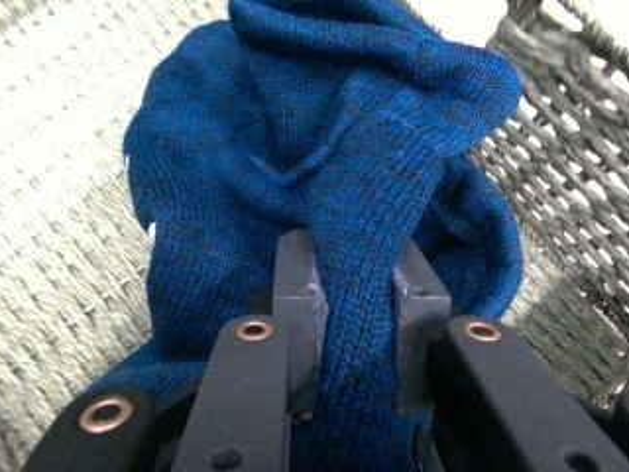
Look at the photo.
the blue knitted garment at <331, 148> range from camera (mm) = 115
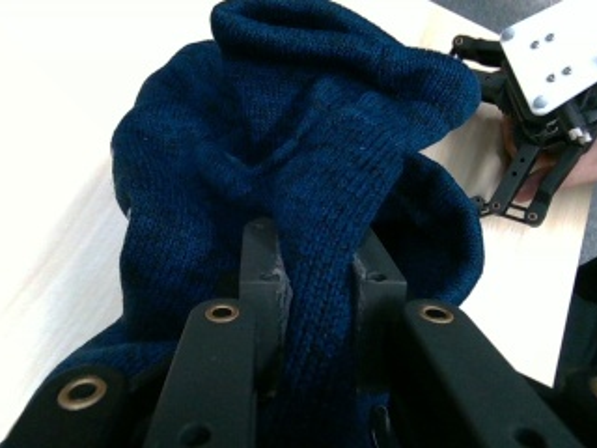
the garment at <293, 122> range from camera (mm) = 125
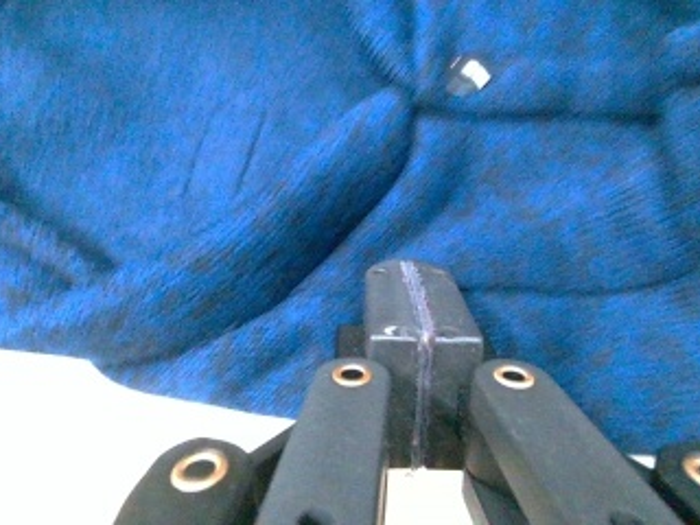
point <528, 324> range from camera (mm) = 103
